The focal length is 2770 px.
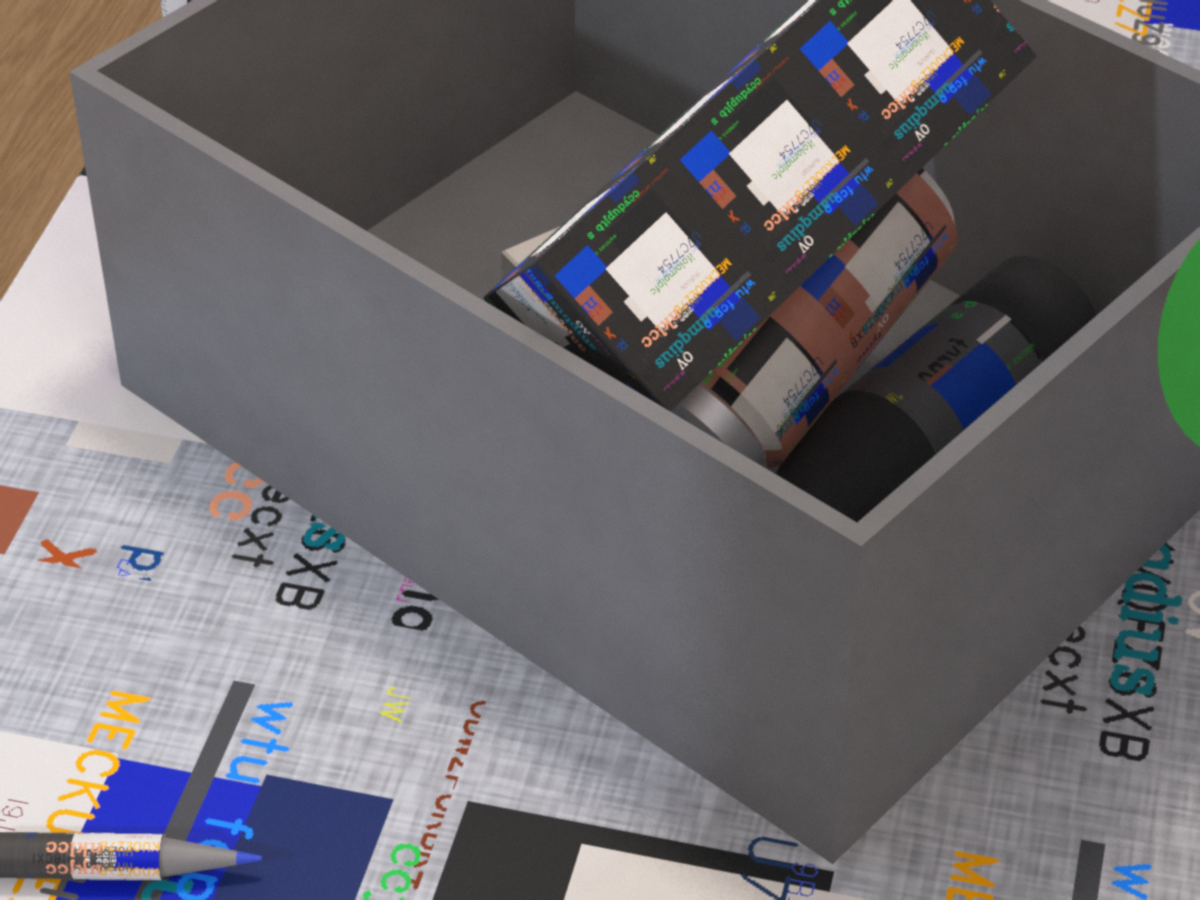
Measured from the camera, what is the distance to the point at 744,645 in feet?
3.27

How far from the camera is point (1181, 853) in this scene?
1.04m

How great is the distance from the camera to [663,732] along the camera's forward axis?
3.499 feet

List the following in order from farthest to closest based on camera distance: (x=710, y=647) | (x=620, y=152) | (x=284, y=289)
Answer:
(x=620, y=152) > (x=284, y=289) > (x=710, y=647)

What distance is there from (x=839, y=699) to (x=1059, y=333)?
264 millimetres

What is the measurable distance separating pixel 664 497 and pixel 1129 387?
18.9 centimetres

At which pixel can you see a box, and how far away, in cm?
(759,185), 101.2 cm

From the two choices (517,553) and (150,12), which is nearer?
(517,553)

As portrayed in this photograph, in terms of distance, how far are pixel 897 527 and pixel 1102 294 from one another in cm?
30.8

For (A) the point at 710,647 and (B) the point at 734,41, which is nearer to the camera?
(A) the point at 710,647

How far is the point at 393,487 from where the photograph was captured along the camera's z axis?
3.637 feet

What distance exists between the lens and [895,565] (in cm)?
94.6

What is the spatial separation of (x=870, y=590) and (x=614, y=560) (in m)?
0.12

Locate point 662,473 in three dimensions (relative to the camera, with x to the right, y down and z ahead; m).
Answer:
(0.022, 0.008, 0.973)

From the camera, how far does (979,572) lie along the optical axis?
1009 mm

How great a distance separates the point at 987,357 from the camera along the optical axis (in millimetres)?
1148

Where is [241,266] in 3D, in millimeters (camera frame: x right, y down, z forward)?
(-142, -73, 1098)

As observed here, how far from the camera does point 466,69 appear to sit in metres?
1.30
